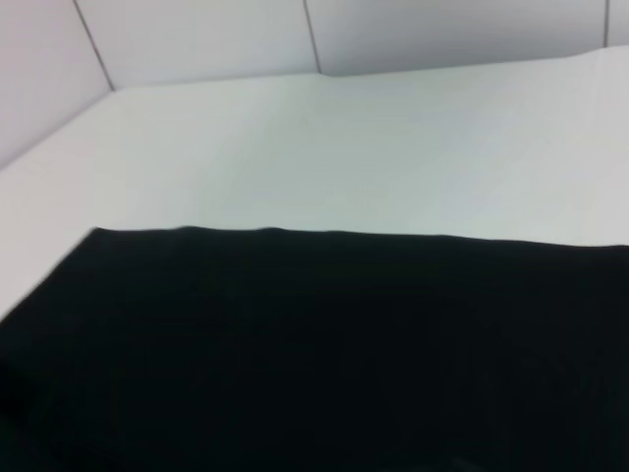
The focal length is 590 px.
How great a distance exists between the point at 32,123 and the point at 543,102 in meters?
0.733

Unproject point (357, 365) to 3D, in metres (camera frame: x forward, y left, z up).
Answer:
(0.412, -0.026, -0.088)

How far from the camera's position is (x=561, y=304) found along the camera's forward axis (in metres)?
0.416

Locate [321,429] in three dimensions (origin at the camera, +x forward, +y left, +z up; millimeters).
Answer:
(375, -1, -120)

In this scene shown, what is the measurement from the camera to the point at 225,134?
2.606 ft

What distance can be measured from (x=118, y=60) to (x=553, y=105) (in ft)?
2.304

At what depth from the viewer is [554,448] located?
0.331 m

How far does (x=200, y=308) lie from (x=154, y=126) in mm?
455

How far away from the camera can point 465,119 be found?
2.204 feet

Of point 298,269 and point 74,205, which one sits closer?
point 298,269

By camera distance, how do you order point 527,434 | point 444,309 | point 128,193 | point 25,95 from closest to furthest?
point 527,434, point 444,309, point 128,193, point 25,95

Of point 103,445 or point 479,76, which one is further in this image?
point 479,76

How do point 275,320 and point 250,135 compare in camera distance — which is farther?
point 250,135

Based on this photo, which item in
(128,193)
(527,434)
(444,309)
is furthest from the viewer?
(128,193)

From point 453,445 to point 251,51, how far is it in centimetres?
71.3

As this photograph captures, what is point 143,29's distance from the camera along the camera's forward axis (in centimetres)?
94.4

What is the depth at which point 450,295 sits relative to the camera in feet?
1.468

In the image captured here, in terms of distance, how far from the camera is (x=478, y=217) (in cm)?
51.9

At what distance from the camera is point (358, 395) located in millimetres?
390

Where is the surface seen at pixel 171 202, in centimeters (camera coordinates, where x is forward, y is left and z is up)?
(67.2, 16.8, 4.0)

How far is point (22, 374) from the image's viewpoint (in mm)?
485

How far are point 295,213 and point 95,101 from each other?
1.947ft

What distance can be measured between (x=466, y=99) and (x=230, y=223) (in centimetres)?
32.4
